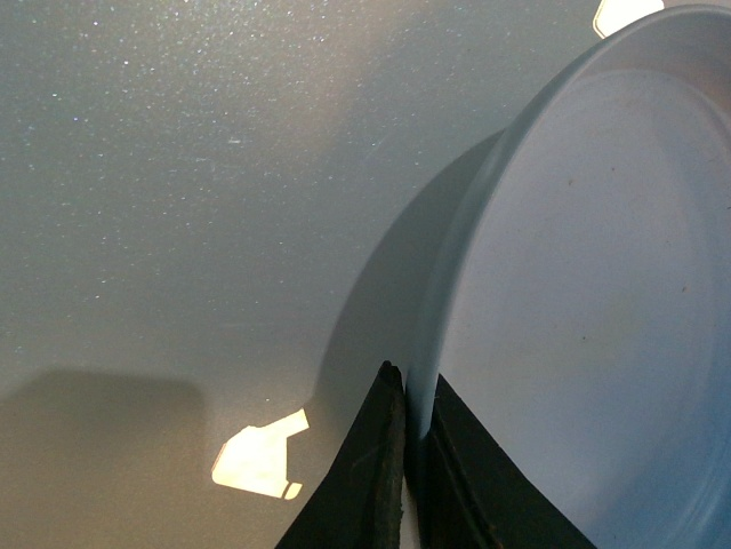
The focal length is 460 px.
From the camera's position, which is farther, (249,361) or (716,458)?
(716,458)

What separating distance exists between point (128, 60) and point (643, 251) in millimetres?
161

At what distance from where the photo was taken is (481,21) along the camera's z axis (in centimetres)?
13.5

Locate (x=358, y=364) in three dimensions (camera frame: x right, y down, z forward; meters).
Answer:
(-0.002, 0.024, 0.129)

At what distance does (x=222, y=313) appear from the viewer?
11.4cm

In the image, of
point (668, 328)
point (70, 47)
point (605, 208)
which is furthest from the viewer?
point (668, 328)

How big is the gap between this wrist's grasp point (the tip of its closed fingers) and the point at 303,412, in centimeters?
3.9

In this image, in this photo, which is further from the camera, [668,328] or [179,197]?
[668,328]

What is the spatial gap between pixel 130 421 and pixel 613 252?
0.484 feet

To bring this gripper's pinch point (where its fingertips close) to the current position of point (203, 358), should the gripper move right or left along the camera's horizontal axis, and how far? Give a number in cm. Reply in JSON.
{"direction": "left", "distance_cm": 4.9}

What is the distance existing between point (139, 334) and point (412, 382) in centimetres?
6.6

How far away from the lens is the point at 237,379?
118mm

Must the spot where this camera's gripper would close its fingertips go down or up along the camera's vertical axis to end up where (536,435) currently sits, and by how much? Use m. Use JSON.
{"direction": "down", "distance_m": 0.024}

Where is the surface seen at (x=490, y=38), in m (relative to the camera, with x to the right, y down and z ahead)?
(0.038, -0.073, 0.137)

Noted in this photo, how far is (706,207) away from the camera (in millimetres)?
166

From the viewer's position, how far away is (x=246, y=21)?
0.107m

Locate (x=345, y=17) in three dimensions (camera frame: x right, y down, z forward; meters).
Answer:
(-0.005, -0.068, 0.117)

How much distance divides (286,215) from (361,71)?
0.043 meters

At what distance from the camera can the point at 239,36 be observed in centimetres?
10.7

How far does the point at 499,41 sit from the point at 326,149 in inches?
2.66

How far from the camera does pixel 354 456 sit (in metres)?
0.072

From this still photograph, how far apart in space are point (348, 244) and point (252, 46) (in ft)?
0.176

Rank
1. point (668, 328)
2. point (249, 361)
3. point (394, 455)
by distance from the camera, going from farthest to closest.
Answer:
1. point (668, 328)
2. point (249, 361)
3. point (394, 455)

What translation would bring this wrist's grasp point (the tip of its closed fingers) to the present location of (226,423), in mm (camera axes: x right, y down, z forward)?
(-45, 16, 17)

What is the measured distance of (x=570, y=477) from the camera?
148 millimetres

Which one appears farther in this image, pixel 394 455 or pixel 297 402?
pixel 297 402

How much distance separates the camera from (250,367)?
11.9 centimetres
